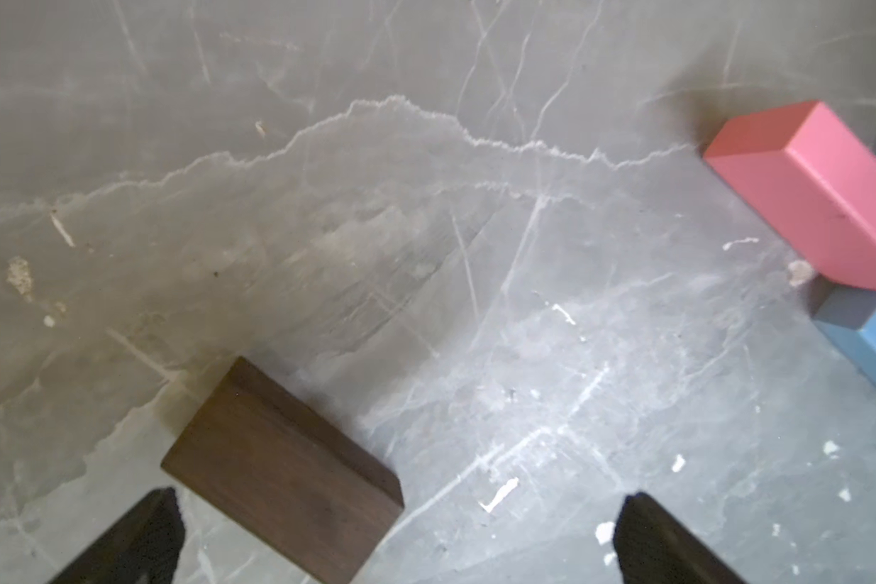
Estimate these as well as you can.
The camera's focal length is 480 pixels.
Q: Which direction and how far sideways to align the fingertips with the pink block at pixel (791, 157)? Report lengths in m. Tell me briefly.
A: 0.101m to the right, approximately.
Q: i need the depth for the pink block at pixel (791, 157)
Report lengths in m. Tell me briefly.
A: It's roughly 0.120m from the lens.
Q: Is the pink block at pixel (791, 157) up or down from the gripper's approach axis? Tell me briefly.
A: Shift up.
